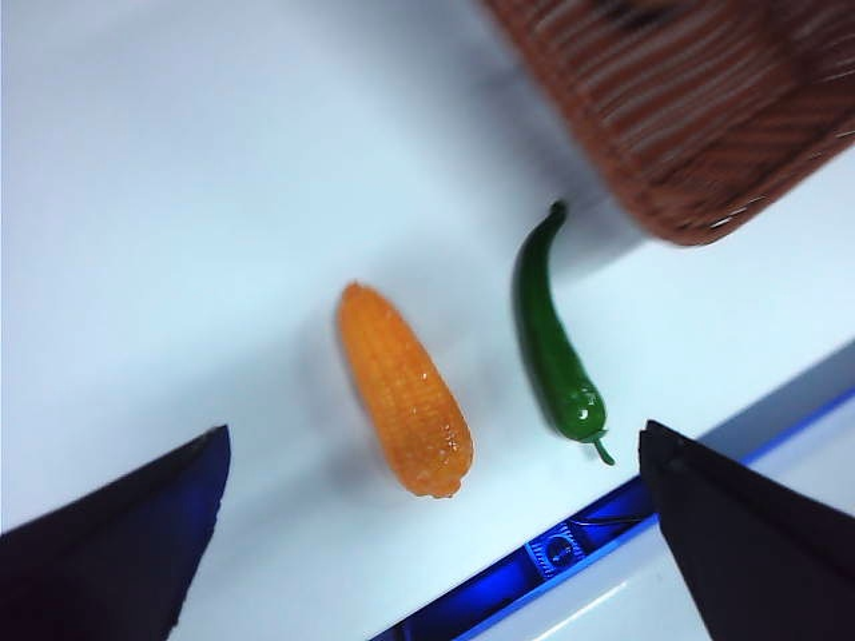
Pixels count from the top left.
### How far is the basket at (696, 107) beyond where the jaws currently end, along the gripper axis?
30.9 cm

### I wonder which is closer to the gripper fingertips, the cucumber or the corn.
The corn

### How far sideways must you move the gripper to be aligned with the basket?
17.0 cm to the right

### How much up-down offset separates the basket from the TCP's approach line in the tool frame?
6.3 cm up

